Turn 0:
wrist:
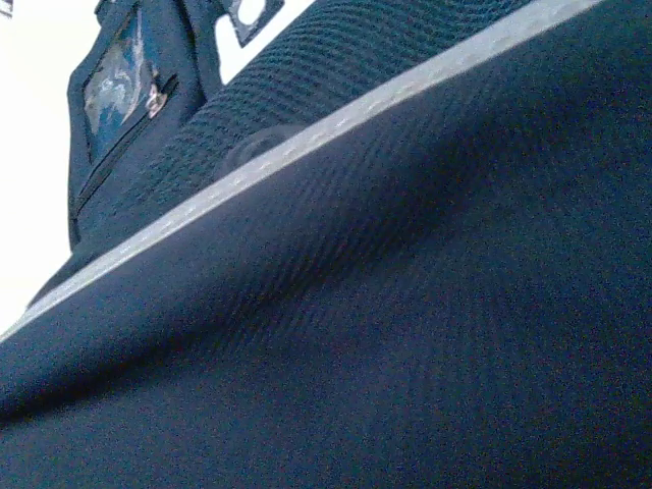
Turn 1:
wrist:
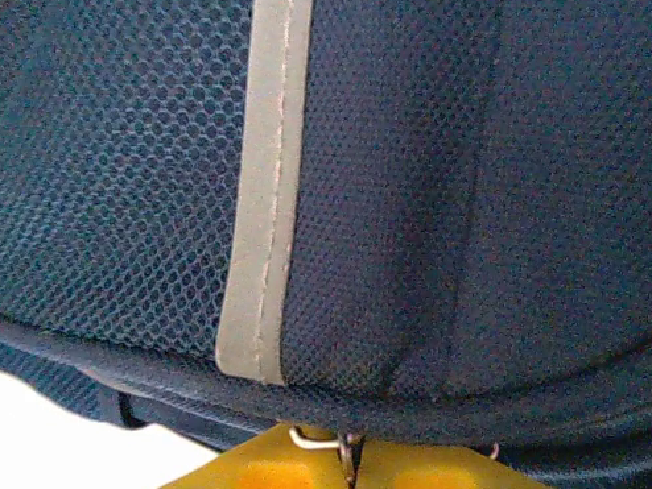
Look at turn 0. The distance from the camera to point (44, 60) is 46.5 cm.
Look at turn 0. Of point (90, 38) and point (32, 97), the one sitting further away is point (32, 97).
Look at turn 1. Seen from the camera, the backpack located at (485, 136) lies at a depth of 6.9 cm.
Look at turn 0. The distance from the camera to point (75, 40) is 42.4 cm.
